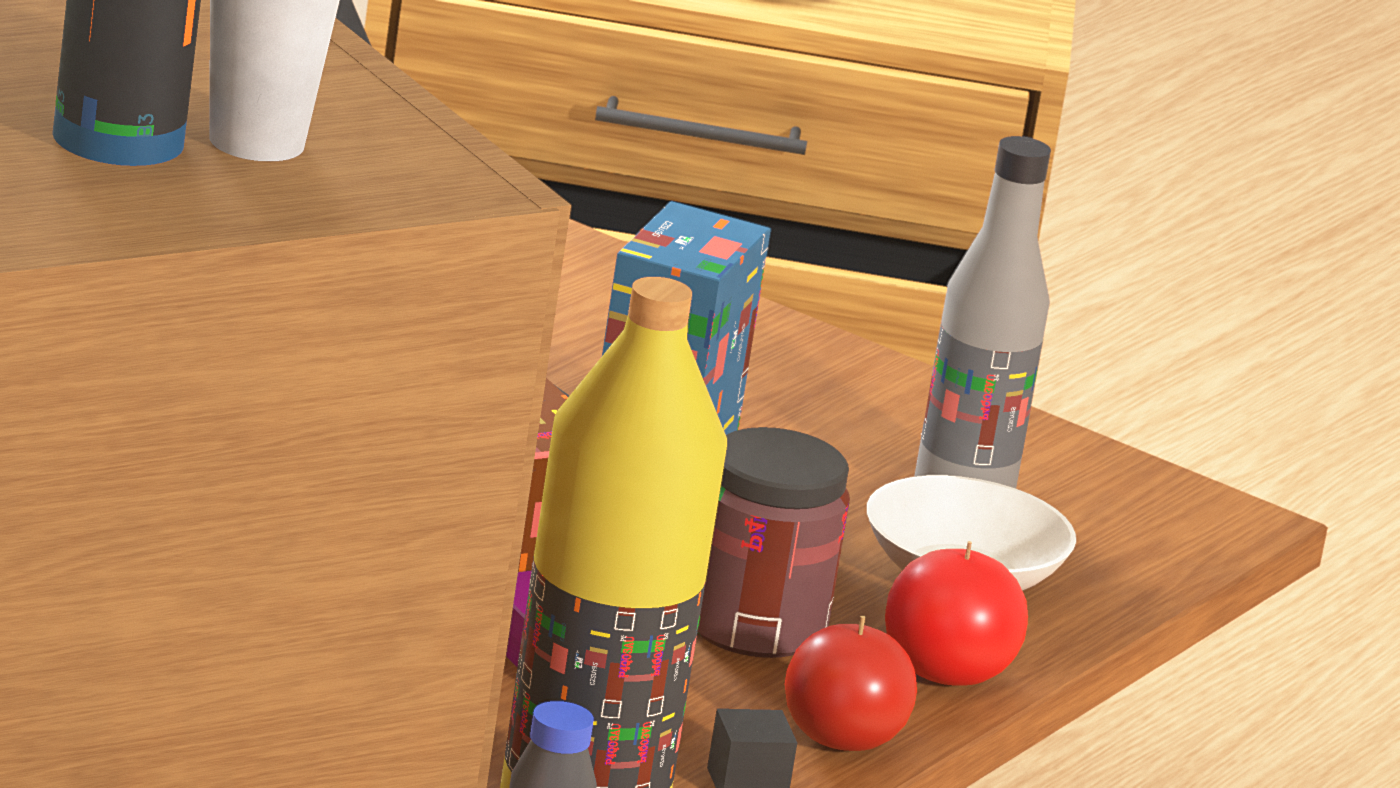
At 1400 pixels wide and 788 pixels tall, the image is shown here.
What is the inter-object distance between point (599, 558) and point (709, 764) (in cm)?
23.1

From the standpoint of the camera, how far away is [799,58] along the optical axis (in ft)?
14.97

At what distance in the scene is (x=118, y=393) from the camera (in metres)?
2.81

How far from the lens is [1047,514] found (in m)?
3.53

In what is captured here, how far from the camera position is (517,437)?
9.683ft

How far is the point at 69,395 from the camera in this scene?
2.80 m

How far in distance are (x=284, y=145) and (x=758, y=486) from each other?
519 millimetres

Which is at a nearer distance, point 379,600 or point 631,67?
point 379,600

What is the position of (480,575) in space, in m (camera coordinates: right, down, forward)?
(-0.107, 0.088, 2.977)

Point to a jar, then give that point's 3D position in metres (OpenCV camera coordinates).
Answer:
[774, 542], at (0.041, 0.081, 3.350)

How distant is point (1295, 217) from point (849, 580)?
2.80 meters

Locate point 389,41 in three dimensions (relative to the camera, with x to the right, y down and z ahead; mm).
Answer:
(-235, -266, 4628)

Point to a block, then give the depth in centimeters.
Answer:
[751, 749], 321.8 centimeters

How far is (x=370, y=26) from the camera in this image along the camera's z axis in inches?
180.87

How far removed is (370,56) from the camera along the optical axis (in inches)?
119.92

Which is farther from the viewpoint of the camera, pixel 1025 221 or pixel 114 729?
pixel 1025 221

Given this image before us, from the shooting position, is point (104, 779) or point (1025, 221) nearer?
point (104, 779)

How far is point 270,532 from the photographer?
9.502 ft

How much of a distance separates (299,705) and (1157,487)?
0.85 m
